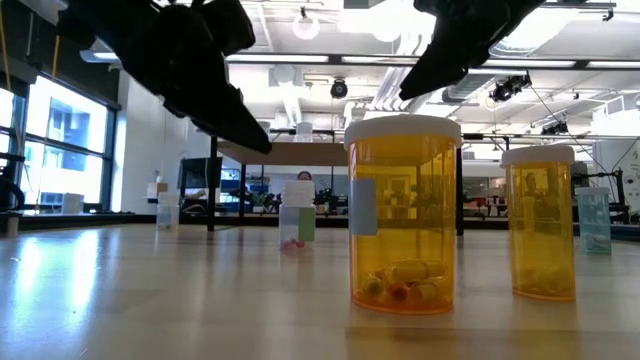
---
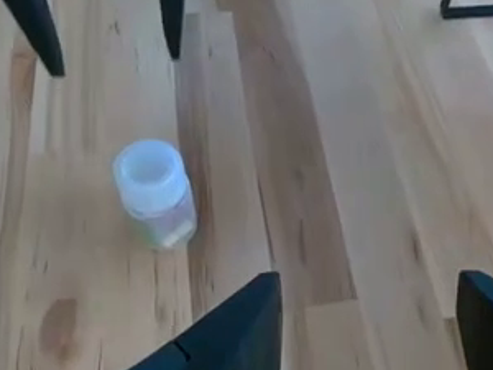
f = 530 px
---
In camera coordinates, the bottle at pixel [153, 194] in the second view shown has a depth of 24.8cm.
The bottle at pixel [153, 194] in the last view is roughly 3.3cm across.
